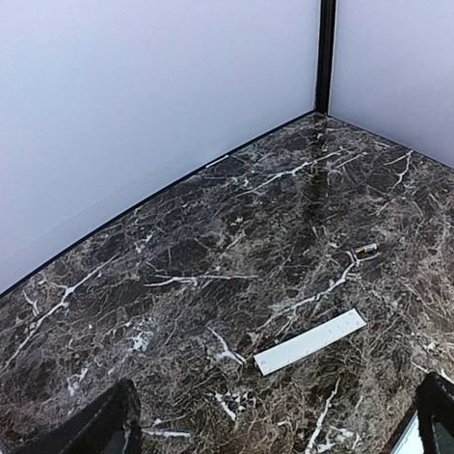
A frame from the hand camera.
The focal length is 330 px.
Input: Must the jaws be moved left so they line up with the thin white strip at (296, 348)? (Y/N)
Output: N
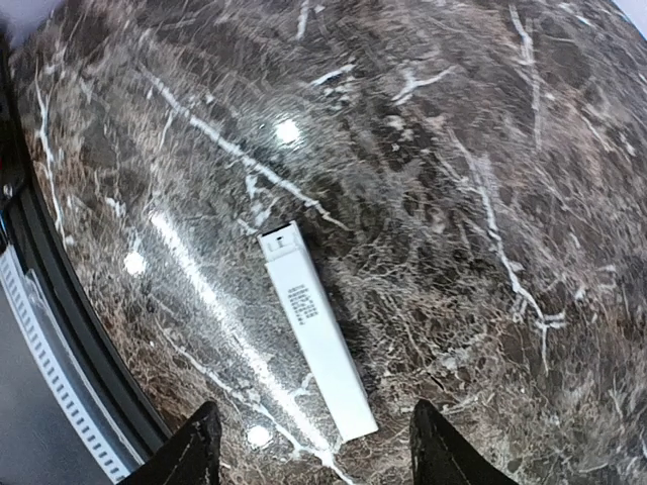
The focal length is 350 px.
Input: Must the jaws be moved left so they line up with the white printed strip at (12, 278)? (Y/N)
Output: Y
